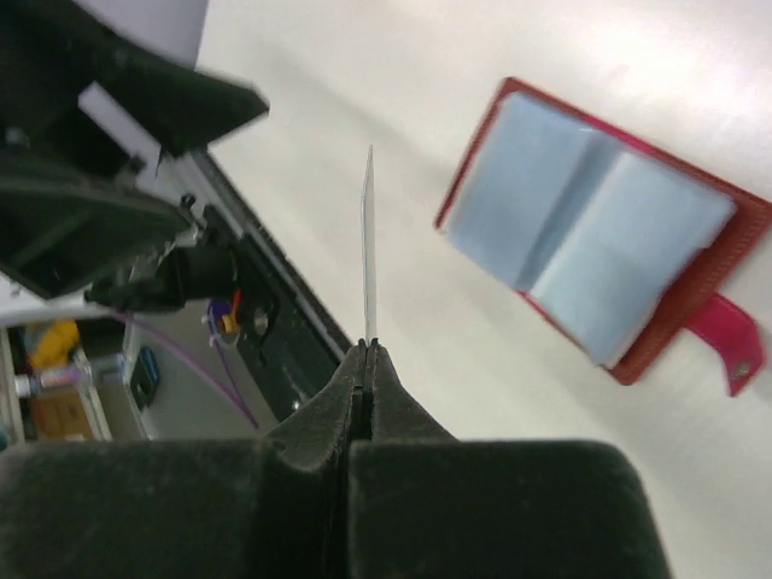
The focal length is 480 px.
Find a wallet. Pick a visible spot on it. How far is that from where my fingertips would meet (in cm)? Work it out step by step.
Where the fingertips would meet: pixel (369, 354), depth ≈ 14.9 cm
Wallet: pixel (618, 238), depth ≈ 22.8 cm
Forward = object depth − fingertip depth = 22.8 − 14.9 = 7.9 cm
Right of the fingertips ≈ 11.7 cm
Down from the fingertips ≈ -4.6 cm
Straight-line distance = √(forward² + right² + down²) = √(7.9² + 11.7² + (-4.6)²) = 14.8 cm
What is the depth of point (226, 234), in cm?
56.0
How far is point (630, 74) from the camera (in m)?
0.231
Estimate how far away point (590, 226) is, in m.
0.240
